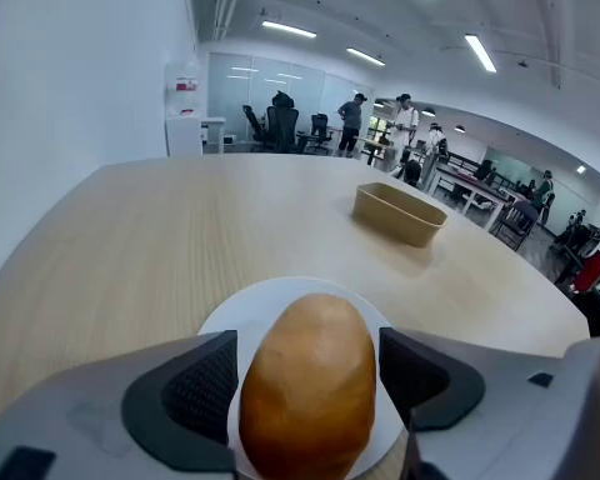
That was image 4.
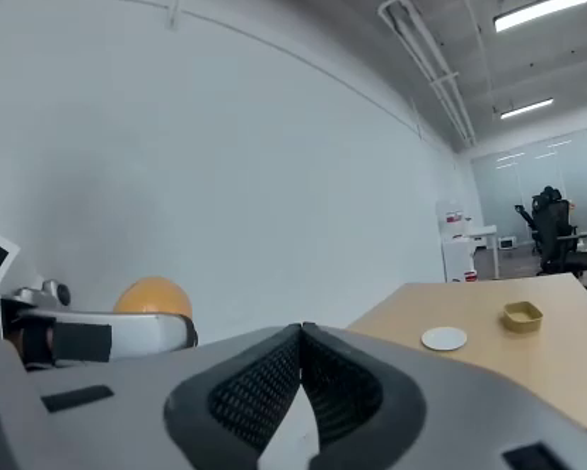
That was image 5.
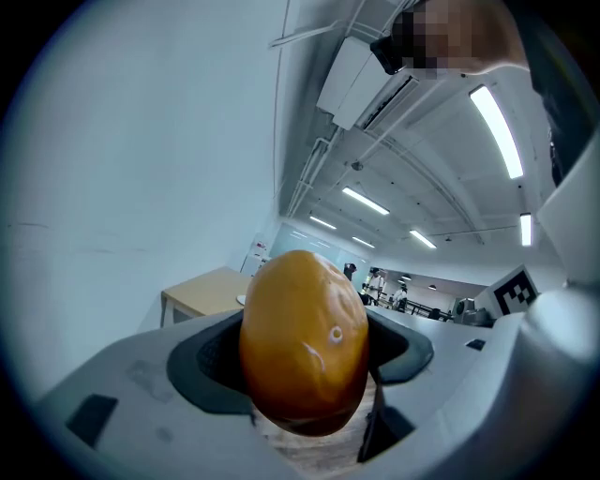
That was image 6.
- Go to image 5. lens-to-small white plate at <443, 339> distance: 57 centimetres
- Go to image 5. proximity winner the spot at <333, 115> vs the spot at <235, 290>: the spot at <235, 290>
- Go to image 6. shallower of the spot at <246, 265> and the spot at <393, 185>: the spot at <246, 265>
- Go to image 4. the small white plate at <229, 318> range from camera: 13 centimetres
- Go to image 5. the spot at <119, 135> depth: 42 centimetres
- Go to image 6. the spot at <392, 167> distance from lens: 237 centimetres
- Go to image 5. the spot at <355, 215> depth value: 101 centimetres
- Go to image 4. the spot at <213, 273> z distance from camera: 17 centimetres
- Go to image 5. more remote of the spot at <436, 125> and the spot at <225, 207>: the spot at <436, 125>
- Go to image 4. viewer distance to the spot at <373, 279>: 19 centimetres
